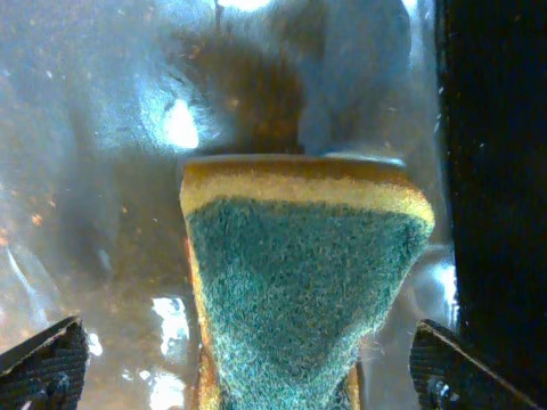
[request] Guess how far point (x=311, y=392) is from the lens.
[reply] Somewhere near 0.092 meters.
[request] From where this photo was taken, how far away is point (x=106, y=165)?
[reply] I'd say 0.093 meters.
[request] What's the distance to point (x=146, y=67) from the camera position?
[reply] Depth: 0.085 meters.
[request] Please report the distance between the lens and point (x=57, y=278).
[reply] The depth is 0.103 meters.
